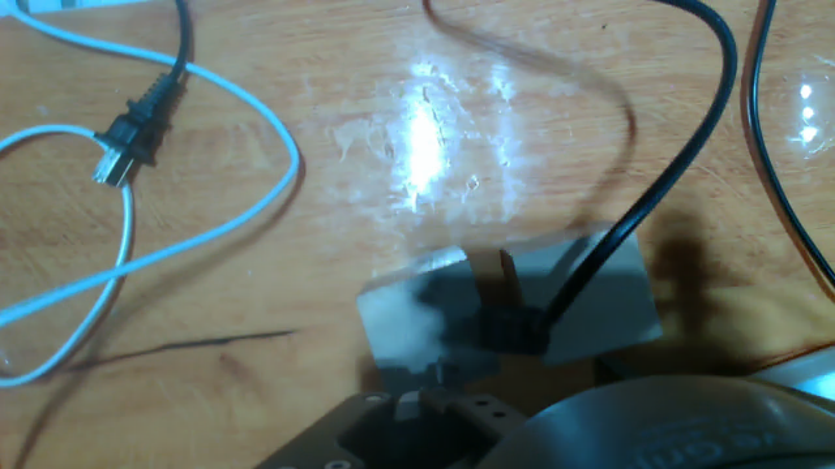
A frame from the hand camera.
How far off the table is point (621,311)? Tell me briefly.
It's 5 cm up.

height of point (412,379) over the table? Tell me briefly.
It's 5 cm up.

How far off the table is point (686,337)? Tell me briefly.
Its height is 0 cm.

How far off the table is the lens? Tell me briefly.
The camera is at 29 cm.

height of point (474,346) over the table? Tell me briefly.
It's 5 cm up.

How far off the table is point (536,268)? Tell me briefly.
It's 5 cm up.

